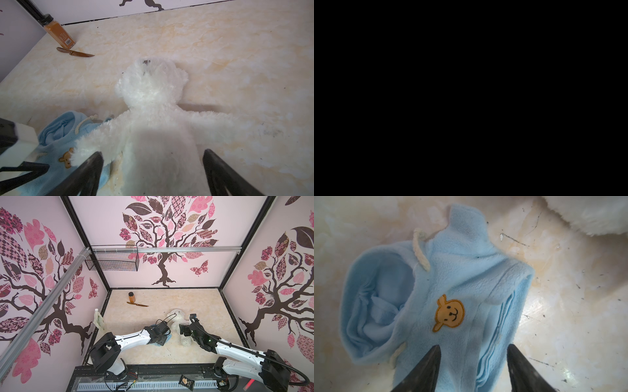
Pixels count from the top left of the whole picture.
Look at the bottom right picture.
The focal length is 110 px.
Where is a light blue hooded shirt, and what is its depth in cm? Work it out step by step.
Pixel: (458, 272)
Edges: (349, 270), (518, 323)
Size in pixels = sqrt((518 - 349)**2 + (323 - 270)**2) = 177 px
Real size ~ 17.3 cm
Distance from the camera = focal length * real size / size in pixels = 110 * 17.3 / 177 = 10.8 cm
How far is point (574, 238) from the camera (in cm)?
12.3
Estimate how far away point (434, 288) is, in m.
0.098
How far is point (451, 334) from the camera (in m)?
0.115
